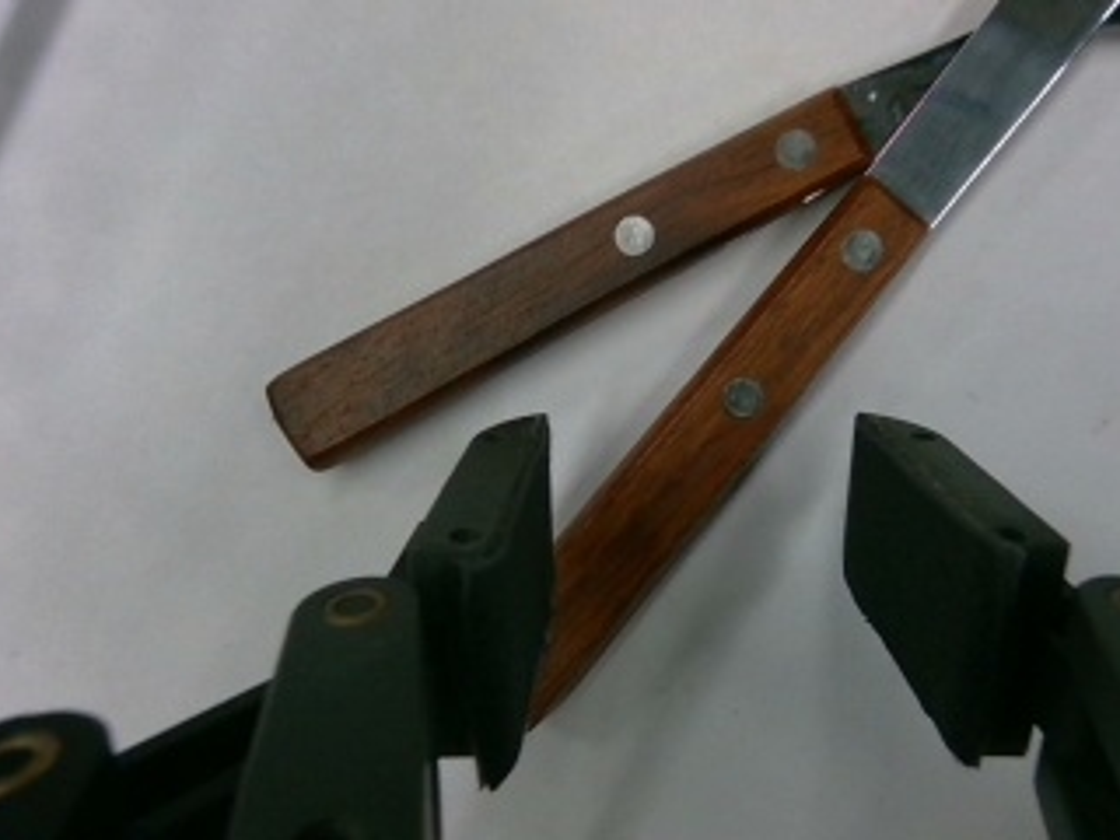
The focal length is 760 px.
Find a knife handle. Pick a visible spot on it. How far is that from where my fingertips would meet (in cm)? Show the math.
Where the fingertips would meet: pixel (704, 471), depth ≈ 11.4 cm
Knife handle: pixel (369, 379), depth ≈ 11.7 cm
Forward = object depth − fingertip depth = 11.7 − 11.4 = 0.3 cm
Right of the fingertips ≈ -5.1 cm
Down from the fingertips ≈ -1.4 cm
Distance = √(forward² + right² + down²) = √(0.3² + (-5.1)² + (-1.4)²) = 5.3 cm
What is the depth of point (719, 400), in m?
0.12
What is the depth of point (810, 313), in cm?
11.5
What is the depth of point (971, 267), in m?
0.12
